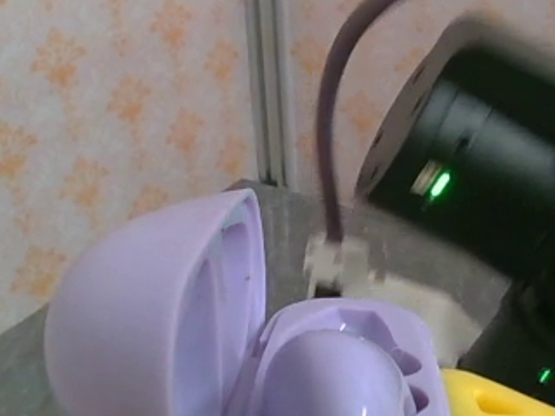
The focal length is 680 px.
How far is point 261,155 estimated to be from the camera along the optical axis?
2.933 ft

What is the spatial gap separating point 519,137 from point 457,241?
0.119 ft

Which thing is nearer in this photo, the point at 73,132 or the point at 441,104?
the point at 441,104

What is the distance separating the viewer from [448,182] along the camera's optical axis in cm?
19.1

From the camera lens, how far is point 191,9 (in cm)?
73.7

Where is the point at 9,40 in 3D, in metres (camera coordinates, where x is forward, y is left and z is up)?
(0.576, 0.222, 0.140)

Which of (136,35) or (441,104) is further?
(136,35)

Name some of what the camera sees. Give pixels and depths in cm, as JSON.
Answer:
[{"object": "open lilac case", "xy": [158, 349], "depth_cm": 5.4}]

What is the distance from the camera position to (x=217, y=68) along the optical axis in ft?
2.604

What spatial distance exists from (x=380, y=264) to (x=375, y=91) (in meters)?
0.213

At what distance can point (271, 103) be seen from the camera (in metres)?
0.852

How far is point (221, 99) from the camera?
2.670 feet

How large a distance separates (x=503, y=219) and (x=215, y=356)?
0.144 metres

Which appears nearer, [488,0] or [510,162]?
[510,162]

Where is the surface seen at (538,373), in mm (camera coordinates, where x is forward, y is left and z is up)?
(223, -86, -55)

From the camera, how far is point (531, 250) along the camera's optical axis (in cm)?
19.6

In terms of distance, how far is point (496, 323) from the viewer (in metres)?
0.246
